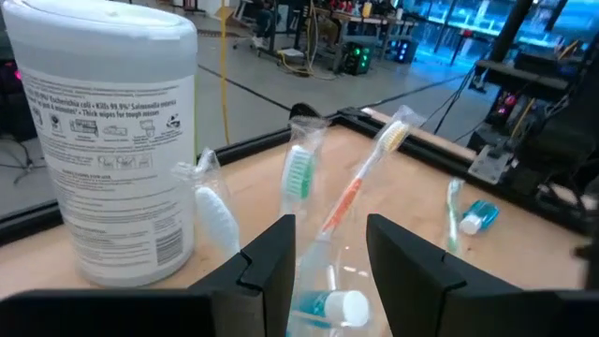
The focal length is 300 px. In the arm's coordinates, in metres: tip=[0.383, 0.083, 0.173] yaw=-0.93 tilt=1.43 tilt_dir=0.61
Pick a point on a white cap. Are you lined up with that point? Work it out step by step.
White cap: pixel (346, 304)
Going straight down, the gripper lands: below the picture
Offset right in the picture: about 0.039 m
Offset up in the picture: about 0.044 m
Picture right, in the arm's axes = (cos(yaw), sin(yaw)) = (cos(-0.93), sin(-0.93)) = (0.598, -0.802)
Picture up, in the arm's axes = (-sin(yaw), cos(yaw)) = (0.802, 0.598)
Move = offset right * picture right + offset up * picture up = 0.039 * (0.598, -0.802) + 0.044 * (0.802, 0.598) = (0.059, -0.005) m
New position = tip + move = (0.383, 0.083) + (0.059, -0.005) = (0.442, 0.078) m
Length of the move = sqrt(0.059^2 + (-0.005)^2) = 0.059 m
Lined up (within 0.02 m)? 0.059 >= 0.02, so no
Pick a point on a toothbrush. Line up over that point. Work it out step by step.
Toothbrush: pixel (298, 169)
Going straight down, the gripper lands: below the picture
Offset right in the picture: about -0.009 m
Offset up in the picture: about 0.075 m
Picture right, in the arm's axes = (cos(yaw), sin(yaw)) = (cos(-0.93), sin(-0.93)) = (0.598, -0.802)
Picture up, in the arm's axes = (-sin(yaw), cos(yaw)) = (0.802, 0.598)
Move = offset right * picture right + offset up * picture up = -0.009 * (0.598, -0.802) + 0.075 * (0.802, 0.598) = (0.055, 0.052) m
New position = tip + move = (0.383, 0.083) + (0.055, 0.052) = (0.438, 0.135) m
Length of the move = sqrt(0.055^2 + 0.052^2) = 0.076 m
Lined up before moving (within 0.02 m)? 0.076 >= 0.02, so no
